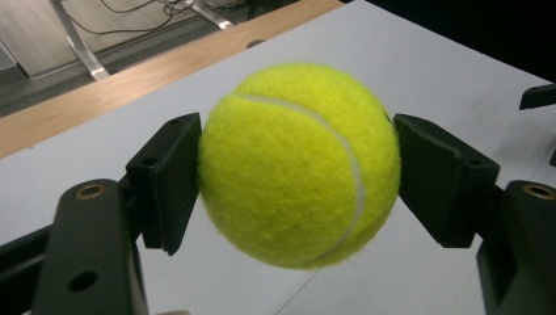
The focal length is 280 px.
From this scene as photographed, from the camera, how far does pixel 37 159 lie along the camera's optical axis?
0.975 feet

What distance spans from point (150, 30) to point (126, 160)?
5.512ft

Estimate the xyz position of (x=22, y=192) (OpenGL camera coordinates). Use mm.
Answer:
(-246, -34, -273)

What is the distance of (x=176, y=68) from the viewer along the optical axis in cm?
43.6

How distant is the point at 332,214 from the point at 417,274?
8.08 inches

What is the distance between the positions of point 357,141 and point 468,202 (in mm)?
35

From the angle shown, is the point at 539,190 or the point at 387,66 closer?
the point at 539,190

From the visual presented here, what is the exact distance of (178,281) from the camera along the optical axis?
220 mm

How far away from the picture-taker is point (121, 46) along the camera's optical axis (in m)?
1.561

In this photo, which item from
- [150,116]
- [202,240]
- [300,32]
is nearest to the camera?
[202,240]

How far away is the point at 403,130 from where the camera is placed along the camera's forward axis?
10.1 cm

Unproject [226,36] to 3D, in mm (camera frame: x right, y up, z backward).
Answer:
(-89, 213, -498)

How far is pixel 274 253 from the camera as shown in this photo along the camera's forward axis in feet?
0.292

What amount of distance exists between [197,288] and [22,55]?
1.883 metres

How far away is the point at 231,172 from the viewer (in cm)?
8.5

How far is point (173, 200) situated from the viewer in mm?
82

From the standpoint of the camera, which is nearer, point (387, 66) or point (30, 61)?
point (387, 66)

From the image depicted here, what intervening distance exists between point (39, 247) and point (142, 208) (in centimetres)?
2.3

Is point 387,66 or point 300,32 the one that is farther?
point 300,32

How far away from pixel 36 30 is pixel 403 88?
6.830ft

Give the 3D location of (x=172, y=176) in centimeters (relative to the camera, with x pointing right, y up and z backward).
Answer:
(-3.0, -0.6, -8.0)

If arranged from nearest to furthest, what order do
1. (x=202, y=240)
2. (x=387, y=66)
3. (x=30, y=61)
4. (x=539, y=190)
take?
1. (x=539, y=190)
2. (x=202, y=240)
3. (x=387, y=66)
4. (x=30, y=61)

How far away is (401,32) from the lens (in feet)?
1.614
